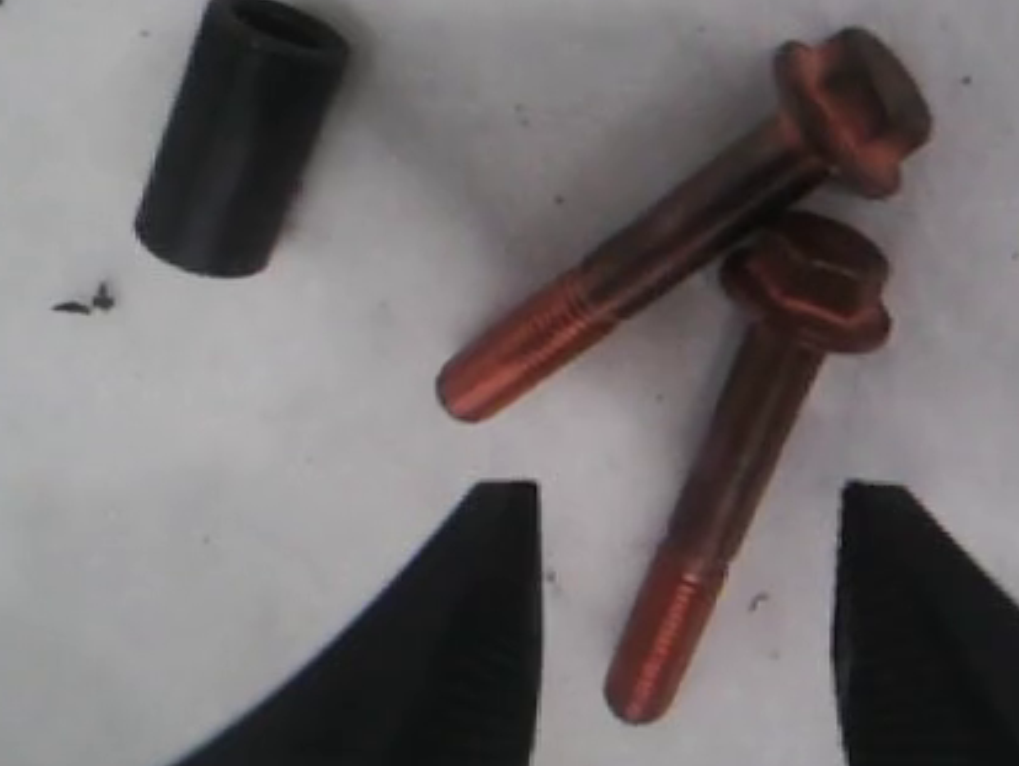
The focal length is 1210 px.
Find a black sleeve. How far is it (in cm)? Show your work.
Pixel: (242, 131)
Edge pixels: (196, 272), (286, 6)
Apparent span = sqrt((286 - 196)**2 + (272 - 6)**2) = 281 px
True span ~ 3.6 cm
Depth = focal length * true span / apparent span = 1210 * 3.6 / 281 = 15.5 cm
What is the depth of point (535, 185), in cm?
15.7
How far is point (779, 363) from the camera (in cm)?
14.2
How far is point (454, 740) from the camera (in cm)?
8.1
